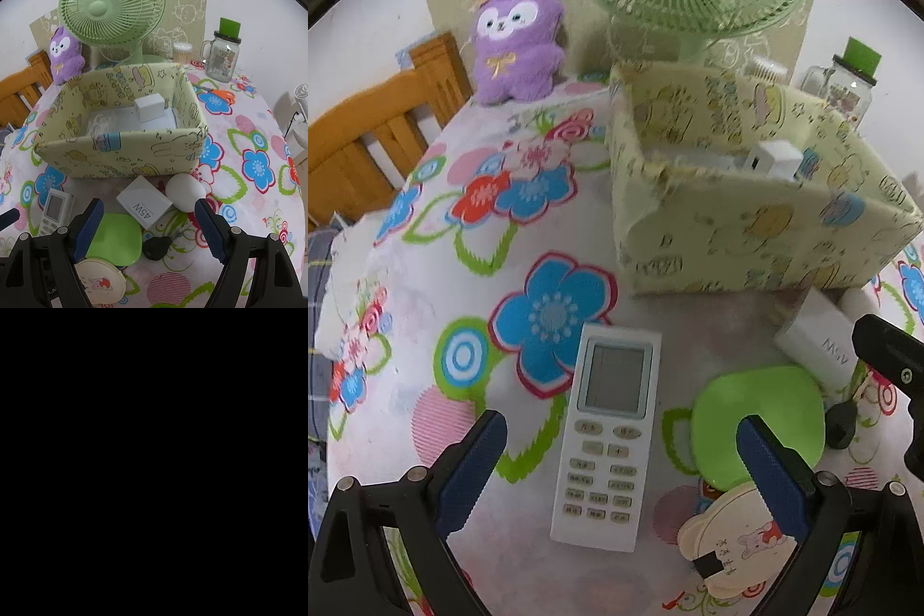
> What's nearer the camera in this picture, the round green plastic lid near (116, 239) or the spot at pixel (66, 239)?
spot at pixel (66, 239)
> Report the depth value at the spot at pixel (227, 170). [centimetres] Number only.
21.0
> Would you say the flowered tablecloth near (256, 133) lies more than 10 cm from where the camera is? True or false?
true
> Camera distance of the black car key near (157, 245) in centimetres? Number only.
15.9
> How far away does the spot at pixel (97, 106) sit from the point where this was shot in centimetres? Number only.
26.2
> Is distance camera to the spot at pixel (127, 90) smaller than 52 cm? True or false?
true
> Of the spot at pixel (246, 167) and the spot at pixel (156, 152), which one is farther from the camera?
spot at pixel (246, 167)
